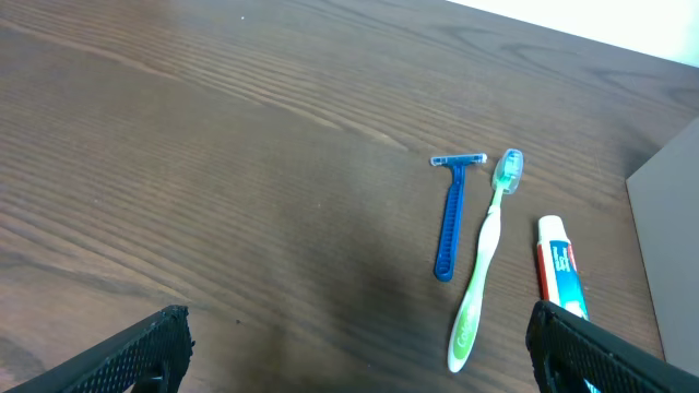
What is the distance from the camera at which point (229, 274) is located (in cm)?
21.9

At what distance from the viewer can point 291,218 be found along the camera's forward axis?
0.819 ft

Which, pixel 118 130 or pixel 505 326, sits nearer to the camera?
pixel 505 326

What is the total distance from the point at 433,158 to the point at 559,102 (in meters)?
0.198

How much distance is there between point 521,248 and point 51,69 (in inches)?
16.78

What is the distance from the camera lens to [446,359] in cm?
20.4

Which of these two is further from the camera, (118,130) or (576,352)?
(118,130)

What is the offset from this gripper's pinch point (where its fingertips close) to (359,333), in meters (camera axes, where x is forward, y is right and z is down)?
(0.112, 0.006, 0.046)

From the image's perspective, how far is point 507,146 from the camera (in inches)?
13.02

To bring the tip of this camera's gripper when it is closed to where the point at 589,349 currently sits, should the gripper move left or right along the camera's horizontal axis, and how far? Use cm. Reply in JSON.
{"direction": "right", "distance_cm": 4.8}

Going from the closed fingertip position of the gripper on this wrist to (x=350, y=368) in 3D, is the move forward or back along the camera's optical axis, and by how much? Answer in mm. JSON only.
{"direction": "forward", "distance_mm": 99}

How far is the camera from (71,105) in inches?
11.43

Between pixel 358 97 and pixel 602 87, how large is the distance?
1.005ft

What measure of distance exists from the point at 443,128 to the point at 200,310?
10.01 inches

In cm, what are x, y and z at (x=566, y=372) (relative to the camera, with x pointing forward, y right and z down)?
(7.6, 4.6, 3.8)

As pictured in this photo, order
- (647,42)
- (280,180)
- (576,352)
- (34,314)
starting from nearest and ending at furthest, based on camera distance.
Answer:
(576,352) → (34,314) → (280,180) → (647,42)

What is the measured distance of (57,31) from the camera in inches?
13.81

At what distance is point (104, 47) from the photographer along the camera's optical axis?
344 mm

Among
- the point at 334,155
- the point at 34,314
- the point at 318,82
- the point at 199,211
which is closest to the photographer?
the point at 34,314

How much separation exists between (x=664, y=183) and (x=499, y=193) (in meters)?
0.124

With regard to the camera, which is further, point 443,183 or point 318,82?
point 318,82

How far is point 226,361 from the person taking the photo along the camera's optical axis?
0.189m

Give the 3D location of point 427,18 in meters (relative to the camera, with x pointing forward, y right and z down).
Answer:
(0.475, 0.102, -0.242)

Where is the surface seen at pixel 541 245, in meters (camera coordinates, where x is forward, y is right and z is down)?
(0.249, 0.134, 0.034)

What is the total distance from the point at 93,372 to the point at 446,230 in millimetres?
224

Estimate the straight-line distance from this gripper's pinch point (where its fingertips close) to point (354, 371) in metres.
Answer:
0.116

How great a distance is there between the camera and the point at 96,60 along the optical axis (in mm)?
331
